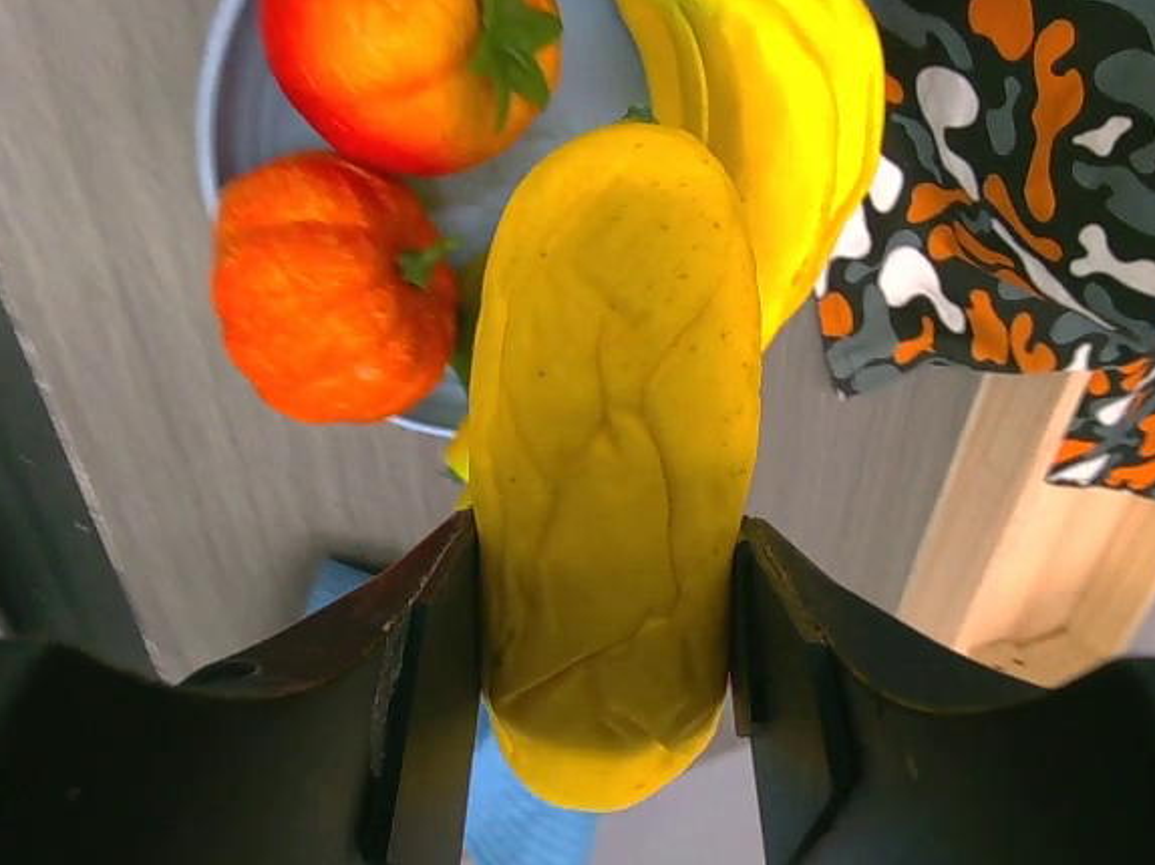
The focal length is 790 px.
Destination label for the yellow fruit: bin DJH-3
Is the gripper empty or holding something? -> The gripper is holding something between its jaws.
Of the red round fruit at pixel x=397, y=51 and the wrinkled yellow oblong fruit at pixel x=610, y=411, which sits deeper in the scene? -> The red round fruit.
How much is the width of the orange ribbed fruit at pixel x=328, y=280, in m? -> Approx. 0.071 m.
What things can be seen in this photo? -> Toy-like fruit, a plate or bowl, patterned cloth, something blue, gripper jaws
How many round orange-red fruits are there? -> There are two round orange-red fruits.
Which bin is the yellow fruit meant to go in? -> Bin DJH-3
